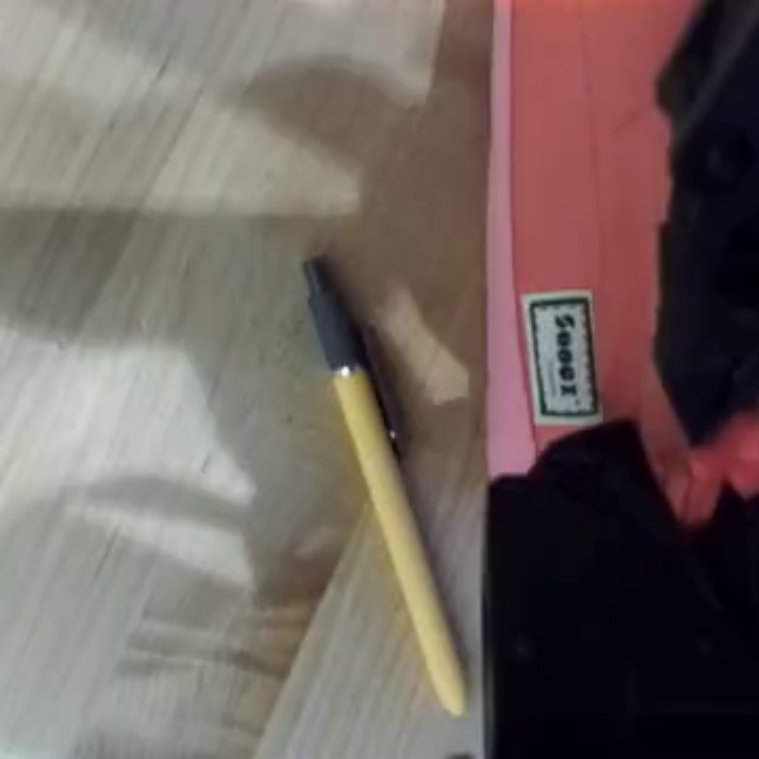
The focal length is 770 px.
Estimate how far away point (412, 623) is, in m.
0.24
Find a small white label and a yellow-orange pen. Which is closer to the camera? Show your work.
Small white label: at (559, 357), depth ≈ 20.1 cm
Yellow-orange pen: at (388, 496), depth ≈ 22.8 cm
Comparison: 20.1 < 22.8
Closer: small white label
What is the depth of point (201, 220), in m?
0.21
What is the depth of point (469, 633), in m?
0.25
